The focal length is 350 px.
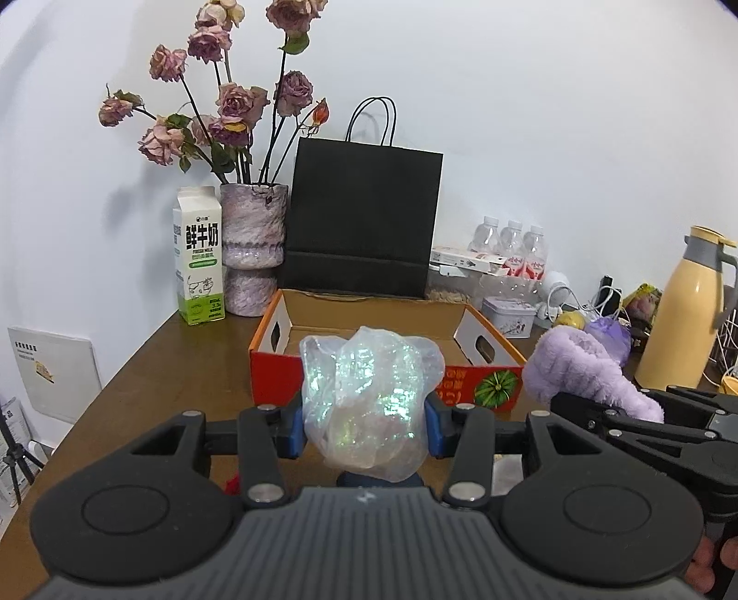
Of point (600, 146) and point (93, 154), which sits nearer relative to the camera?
point (93, 154)

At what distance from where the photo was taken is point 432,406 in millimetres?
115

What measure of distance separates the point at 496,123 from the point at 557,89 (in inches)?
8.43

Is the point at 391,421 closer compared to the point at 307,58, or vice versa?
the point at 391,421

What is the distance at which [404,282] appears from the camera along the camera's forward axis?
23.98 inches

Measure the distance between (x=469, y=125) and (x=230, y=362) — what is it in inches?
25.10

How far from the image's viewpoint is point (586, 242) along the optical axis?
0.742 metres

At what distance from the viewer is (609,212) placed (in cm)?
71.9

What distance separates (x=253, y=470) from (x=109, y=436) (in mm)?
329

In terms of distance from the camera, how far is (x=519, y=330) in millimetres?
643

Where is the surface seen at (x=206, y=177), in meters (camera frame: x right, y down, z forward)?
(-0.327, -0.265, 0.612)

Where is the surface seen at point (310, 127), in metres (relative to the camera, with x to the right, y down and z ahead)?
(-0.076, -0.242, 0.412)

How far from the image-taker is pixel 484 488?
0.061 meters

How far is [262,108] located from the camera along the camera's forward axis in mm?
425

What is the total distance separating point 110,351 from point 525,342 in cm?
98.9

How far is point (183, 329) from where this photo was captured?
1.711 feet

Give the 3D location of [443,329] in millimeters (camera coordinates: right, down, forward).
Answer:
(135, 39, 598)

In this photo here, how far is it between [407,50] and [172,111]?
50.3cm

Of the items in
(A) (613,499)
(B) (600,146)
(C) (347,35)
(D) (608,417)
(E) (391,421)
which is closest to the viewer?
(A) (613,499)

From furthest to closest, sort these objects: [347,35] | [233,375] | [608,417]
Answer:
[347,35], [233,375], [608,417]

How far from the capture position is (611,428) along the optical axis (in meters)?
0.139

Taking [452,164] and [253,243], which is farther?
[452,164]

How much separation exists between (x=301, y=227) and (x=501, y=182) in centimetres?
44.1
